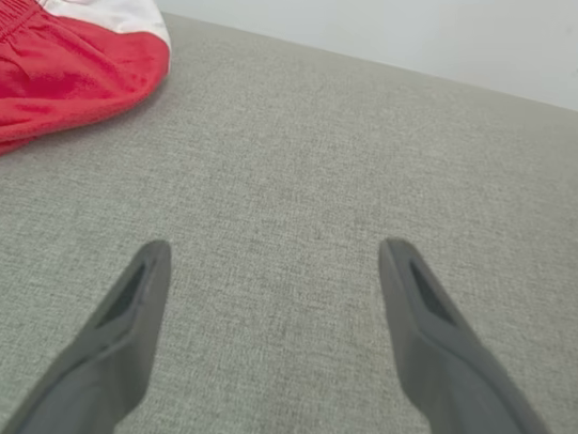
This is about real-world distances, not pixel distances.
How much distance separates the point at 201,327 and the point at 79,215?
8.0 centimetres

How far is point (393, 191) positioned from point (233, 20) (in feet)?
1.421

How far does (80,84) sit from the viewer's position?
0.272 m

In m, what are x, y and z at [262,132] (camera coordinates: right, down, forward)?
(-0.016, -0.049, 0.302)

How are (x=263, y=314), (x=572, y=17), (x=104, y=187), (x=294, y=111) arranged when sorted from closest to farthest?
(x=263, y=314), (x=104, y=187), (x=294, y=111), (x=572, y=17)

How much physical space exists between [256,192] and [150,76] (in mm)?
100

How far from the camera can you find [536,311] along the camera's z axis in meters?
0.228

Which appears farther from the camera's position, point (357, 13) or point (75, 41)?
point (357, 13)

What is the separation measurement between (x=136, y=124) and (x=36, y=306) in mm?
129

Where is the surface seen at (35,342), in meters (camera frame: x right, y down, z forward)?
(-0.090, 0.045, 0.179)

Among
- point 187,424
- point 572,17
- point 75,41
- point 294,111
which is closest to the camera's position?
point 187,424

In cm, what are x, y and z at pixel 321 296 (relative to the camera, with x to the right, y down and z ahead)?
(1.3, 3.3, 21.5)

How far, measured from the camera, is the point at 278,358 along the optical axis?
0.191 metres

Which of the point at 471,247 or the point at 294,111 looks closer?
the point at 471,247

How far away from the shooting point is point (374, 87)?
39.0 centimetres

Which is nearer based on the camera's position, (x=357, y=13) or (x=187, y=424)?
(x=187, y=424)

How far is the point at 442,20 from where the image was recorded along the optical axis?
1.979ft

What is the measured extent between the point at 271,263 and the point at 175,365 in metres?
0.063

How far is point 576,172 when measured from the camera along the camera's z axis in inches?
13.19

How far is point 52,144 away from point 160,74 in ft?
0.257

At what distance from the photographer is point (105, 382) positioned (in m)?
0.077

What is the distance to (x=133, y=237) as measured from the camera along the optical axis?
0.725 feet

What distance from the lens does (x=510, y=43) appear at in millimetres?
608
